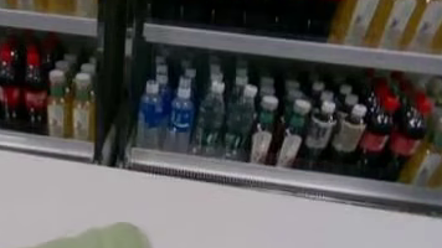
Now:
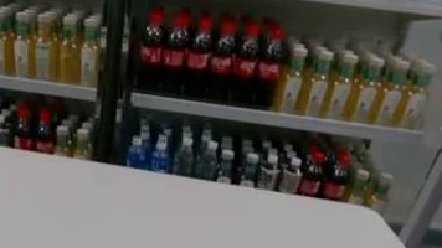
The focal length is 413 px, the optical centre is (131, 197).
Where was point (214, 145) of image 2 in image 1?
[252, 91]
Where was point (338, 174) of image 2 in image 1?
[414, 125]
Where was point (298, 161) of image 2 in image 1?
[362, 110]
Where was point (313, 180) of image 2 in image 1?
[380, 134]
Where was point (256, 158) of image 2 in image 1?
[306, 106]
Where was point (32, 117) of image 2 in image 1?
[18, 59]
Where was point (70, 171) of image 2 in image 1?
[46, 192]
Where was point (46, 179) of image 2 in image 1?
[1, 214]
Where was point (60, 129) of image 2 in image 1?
[54, 75]
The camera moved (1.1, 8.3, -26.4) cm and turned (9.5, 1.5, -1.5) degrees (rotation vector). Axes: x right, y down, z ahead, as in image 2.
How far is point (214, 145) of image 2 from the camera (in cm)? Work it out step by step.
Match in image 1: (252, 91)
Lens distortion: small
Without the rotation = (252, 91) rotated by (-9.5, -1.5, 1.5) degrees = (239, 165)
Disparity in x = 239 - 214 = 25 px
Pixels from centre = 239 - 131 = 108 px
Depth = (focal length * move right - pixels from centre * move ahead) / disparity = (413 * 1.1 - 108 * (-26.4)) / 25 = (454.3 - (-2851.2)) / 25 = 3305.5 / 25 = 132.2 cm
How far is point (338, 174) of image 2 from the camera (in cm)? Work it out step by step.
Match in image 1: (414, 125)
Lens distortion: small
Without the rotation = (414, 125) rotated by (-9.5, -1.5, 1.5) degrees = (396, 202)
Disparity in x = 396 - 338 = 58 px
Pixels from centre = 396 - 131 = 265 px
Depth = (focal length * move right - pixels from centre * move ahead) / disparity = (413 * 1.1 - 265 * (-26.4)) / 58 = (454.3 - (-6996)) / 58 = 7450.3 / 58 = 128.5 cm
